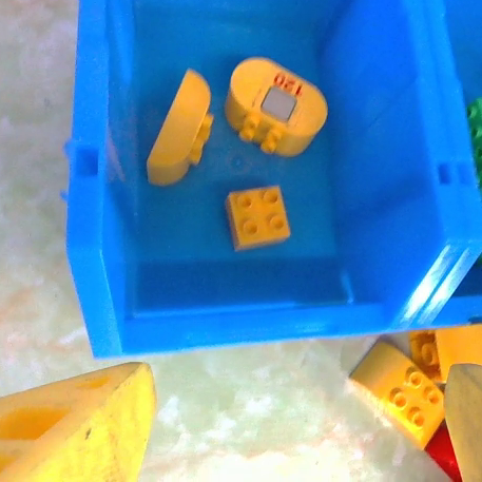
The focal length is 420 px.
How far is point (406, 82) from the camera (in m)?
0.199
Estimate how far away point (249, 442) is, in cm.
23.5
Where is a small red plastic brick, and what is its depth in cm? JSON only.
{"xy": [440, 449], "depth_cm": 25.2}
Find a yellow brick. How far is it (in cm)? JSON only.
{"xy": [257, 217], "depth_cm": 24.6}
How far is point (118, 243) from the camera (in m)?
0.179
